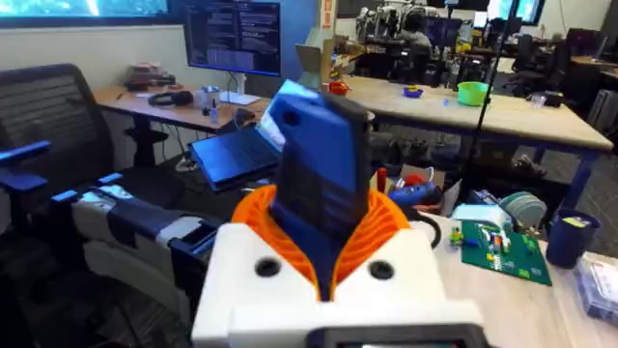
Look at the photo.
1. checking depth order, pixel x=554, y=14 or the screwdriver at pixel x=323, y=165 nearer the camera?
the screwdriver at pixel x=323, y=165
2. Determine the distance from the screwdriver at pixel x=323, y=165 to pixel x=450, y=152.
approximately 2.93 meters
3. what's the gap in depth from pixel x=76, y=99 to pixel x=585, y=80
approximately 2.58 meters
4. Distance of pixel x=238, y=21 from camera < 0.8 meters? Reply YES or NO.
NO
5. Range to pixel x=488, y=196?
approximately 1.03 meters
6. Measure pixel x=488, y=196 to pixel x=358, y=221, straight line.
approximately 1.02 meters
